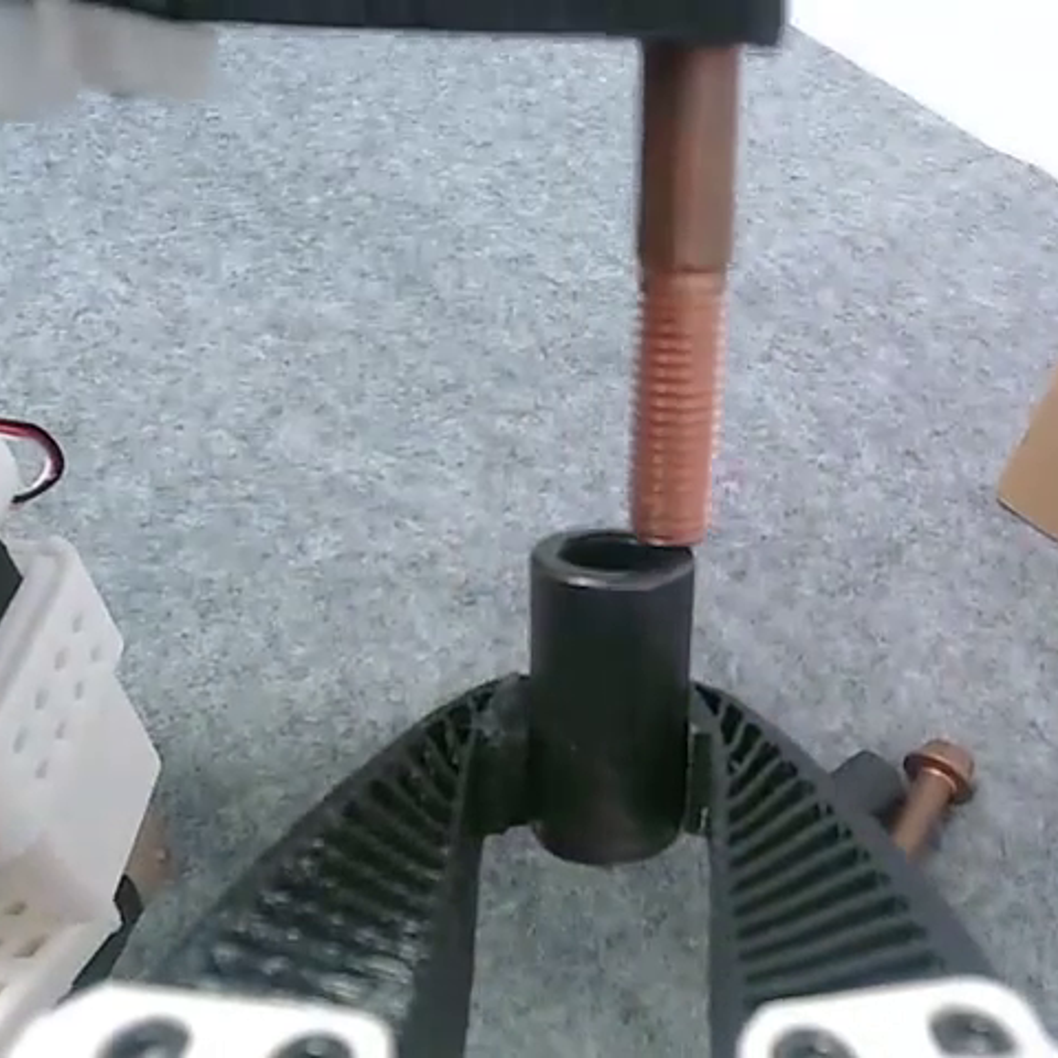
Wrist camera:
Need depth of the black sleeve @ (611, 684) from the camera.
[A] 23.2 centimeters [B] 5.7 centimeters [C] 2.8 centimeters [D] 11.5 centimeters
D
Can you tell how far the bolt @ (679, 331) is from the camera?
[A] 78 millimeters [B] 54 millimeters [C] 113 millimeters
C
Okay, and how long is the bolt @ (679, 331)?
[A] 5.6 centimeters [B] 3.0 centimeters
A
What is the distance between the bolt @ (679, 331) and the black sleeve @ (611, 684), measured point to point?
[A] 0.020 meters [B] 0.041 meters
B
